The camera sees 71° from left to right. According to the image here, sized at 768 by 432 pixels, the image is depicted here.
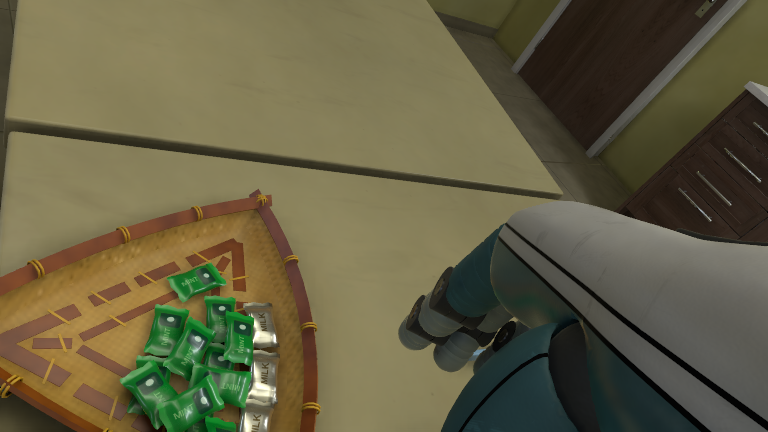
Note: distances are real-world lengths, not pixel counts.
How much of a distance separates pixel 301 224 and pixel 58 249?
21.7 cm

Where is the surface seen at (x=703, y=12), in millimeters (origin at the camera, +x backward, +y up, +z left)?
(-2842, 1068, -1677)

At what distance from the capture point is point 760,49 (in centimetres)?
274.4

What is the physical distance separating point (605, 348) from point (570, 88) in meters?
3.679

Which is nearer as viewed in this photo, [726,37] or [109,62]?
[109,62]

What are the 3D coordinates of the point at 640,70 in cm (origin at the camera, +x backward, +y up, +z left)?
(-311.3, 83.7, -147.5)

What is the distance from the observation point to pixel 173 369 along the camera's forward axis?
1.246 feet

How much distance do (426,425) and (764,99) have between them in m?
2.407

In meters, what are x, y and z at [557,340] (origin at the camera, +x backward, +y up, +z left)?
(-0.089, -0.020, -0.028)

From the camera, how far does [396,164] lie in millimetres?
713

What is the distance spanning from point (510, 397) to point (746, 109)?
8.963 feet

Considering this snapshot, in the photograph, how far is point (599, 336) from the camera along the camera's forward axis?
3.04 inches

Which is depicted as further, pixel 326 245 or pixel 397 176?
pixel 397 176

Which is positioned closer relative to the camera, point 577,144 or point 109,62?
point 109,62

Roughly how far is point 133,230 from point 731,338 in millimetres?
425

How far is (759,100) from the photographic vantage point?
2.258 metres

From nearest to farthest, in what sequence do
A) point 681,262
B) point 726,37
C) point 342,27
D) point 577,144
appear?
1. point 681,262
2. point 342,27
3. point 726,37
4. point 577,144

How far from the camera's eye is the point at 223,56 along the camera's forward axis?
0.693m

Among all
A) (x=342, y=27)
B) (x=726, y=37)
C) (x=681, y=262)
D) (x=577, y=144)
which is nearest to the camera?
(x=681, y=262)

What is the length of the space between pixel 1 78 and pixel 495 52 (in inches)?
121.93

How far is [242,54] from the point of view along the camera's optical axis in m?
0.717

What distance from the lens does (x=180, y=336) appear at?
0.398m

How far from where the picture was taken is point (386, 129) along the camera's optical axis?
30.00 inches
